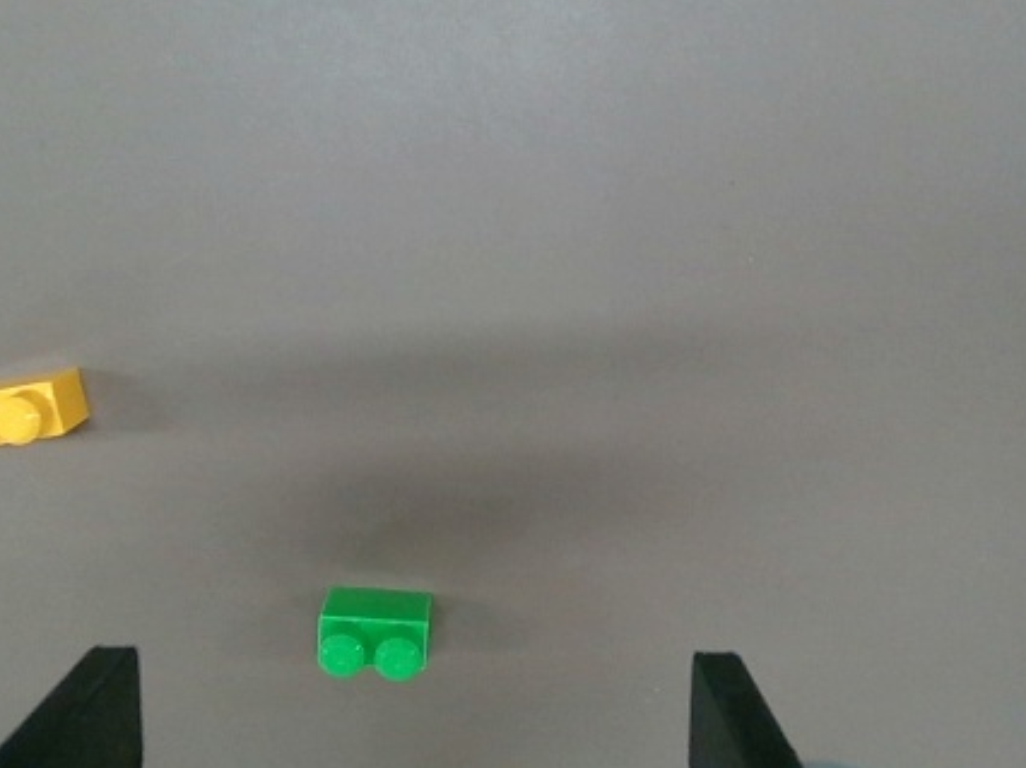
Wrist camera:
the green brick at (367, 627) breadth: 4.3 centimeters
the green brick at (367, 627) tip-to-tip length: 6.2 centimeters
